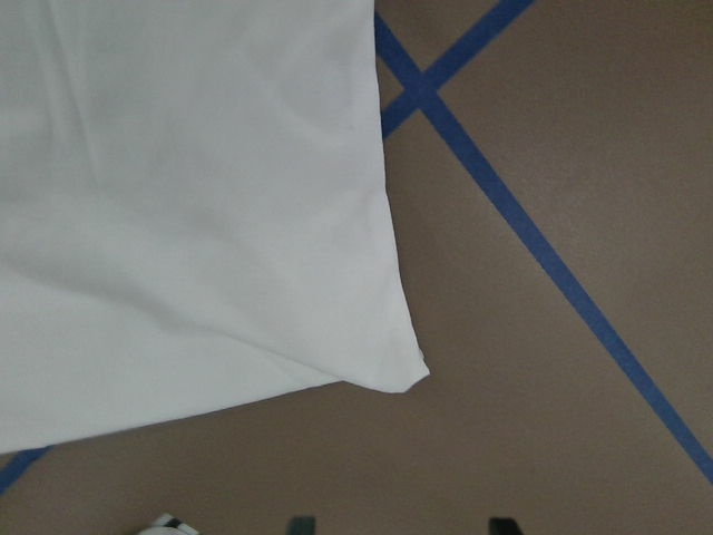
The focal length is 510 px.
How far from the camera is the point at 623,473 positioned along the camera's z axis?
11.69 inches

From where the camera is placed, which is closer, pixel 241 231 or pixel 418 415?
pixel 241 231

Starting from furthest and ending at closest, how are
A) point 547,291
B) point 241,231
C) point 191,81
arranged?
point 547,291
point 241,231
point 191,81

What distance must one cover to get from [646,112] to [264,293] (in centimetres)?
19.6

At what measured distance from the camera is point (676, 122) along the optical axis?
0.240m

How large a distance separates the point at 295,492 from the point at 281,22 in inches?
9.09

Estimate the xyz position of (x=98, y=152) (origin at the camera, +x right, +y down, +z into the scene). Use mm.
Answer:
(-109, -48, 217)

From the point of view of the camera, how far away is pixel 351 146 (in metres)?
0.228

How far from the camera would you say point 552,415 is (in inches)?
11.05

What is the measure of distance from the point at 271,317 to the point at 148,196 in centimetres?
7.6

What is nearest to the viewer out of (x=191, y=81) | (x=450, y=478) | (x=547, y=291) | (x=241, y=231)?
(x=191, y=81)

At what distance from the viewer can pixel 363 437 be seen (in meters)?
0.272

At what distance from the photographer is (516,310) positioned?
260mm

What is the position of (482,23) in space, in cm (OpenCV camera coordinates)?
(5.3, -10.3, 21.8)

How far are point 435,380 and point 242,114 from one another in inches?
6.30

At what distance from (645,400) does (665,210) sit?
0.350 feet

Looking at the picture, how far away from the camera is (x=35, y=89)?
0.689 ft

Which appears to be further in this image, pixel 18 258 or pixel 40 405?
pixel 40 405

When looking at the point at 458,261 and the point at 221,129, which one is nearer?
the point at 221,129

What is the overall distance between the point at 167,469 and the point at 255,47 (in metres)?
0.210

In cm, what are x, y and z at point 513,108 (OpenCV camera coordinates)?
(6.9, -7.0, 23.0)

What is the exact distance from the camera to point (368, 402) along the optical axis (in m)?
0.266

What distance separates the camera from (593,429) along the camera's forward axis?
28.6 cm
